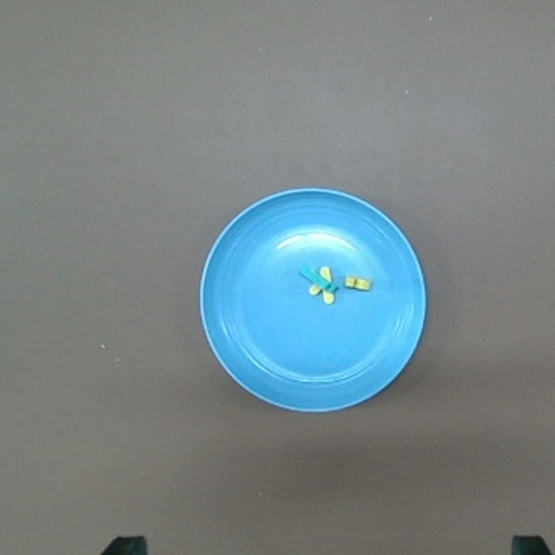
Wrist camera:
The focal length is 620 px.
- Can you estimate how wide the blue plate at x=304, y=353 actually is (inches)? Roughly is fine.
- About 8 inches.
